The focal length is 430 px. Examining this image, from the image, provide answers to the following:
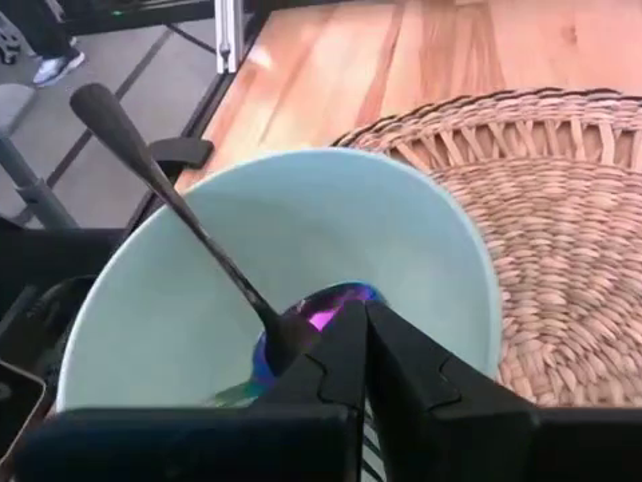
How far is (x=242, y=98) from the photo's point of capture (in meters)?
0.367

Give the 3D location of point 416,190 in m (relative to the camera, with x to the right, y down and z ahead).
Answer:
(0.036, -0.019, 0.164)

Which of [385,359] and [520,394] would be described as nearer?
[385,359]

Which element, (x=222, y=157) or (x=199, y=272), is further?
(x=222, y=157)

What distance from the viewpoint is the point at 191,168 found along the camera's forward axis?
32.4 cm

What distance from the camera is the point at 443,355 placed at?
7.3 cm

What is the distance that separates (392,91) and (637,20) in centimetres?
17.9

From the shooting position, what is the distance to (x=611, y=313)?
18.2 cm

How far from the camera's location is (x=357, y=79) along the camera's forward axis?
0.343m

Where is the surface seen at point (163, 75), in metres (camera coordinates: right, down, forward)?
(-0.165, -0.174, 0.453)

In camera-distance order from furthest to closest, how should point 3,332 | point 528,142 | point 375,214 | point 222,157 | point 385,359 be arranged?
point 222,157, point 528,142, point 3,332, point 375,214, point 385,359

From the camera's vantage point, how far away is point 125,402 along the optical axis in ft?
0.537

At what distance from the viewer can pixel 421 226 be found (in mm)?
168

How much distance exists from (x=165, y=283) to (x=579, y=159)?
0.733 ft

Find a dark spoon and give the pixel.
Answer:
(149,165)

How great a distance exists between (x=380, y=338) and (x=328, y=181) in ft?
0.376

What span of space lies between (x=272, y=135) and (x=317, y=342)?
0.881 ft

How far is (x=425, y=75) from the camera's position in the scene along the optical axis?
0.325 metres
